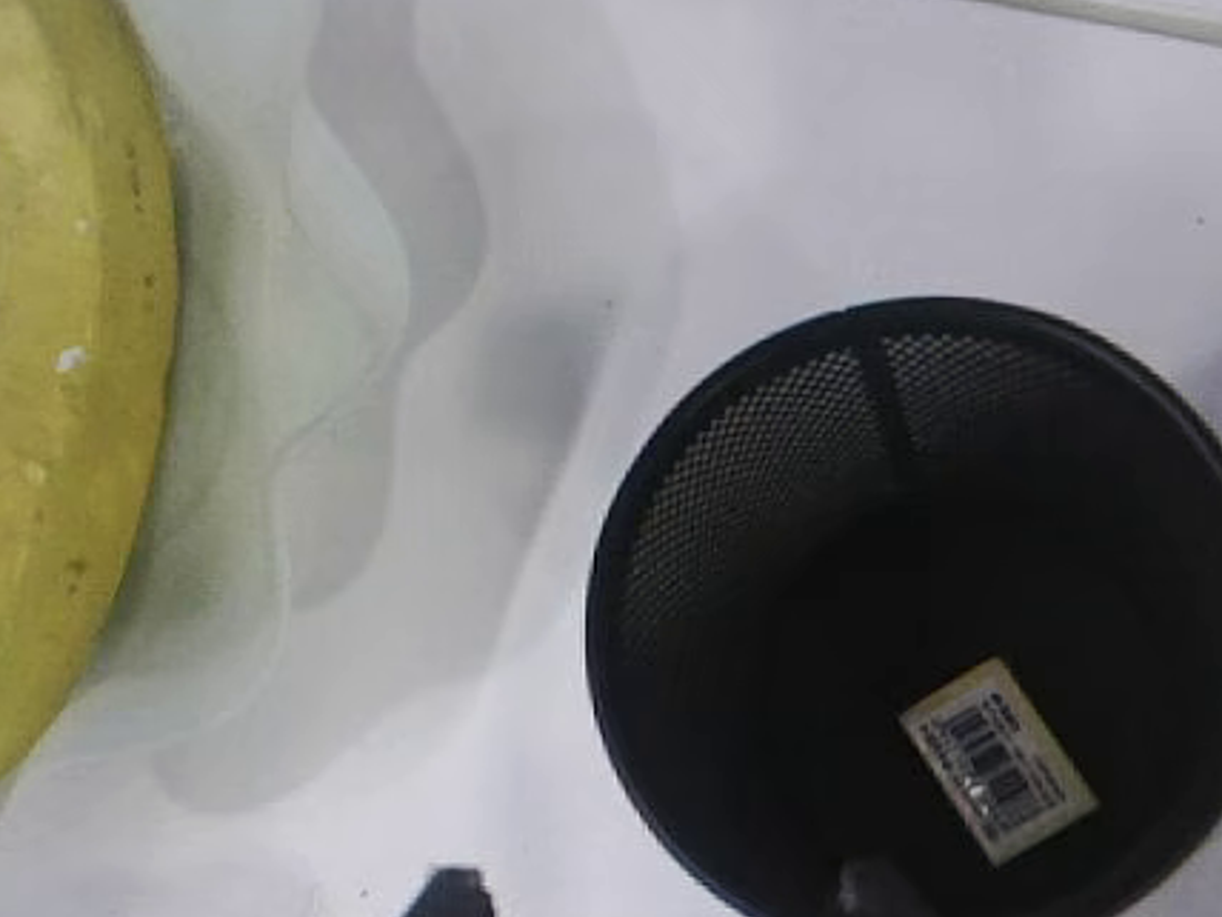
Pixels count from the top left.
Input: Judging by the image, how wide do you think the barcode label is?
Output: 2.2 cm
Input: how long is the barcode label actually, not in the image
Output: 3.3 cm
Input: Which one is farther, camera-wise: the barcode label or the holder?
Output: the barcode label
